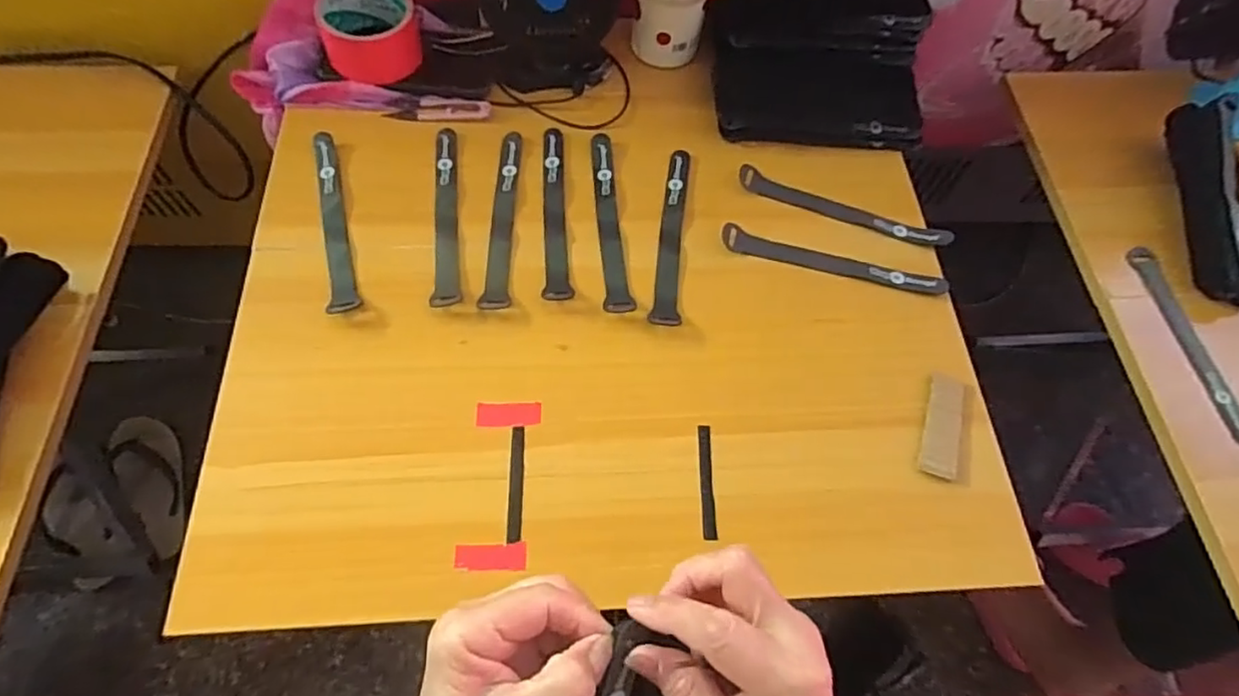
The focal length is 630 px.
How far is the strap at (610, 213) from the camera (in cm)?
55.6
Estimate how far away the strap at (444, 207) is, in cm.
55.5
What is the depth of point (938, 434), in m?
0.486
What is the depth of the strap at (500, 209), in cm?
55.5
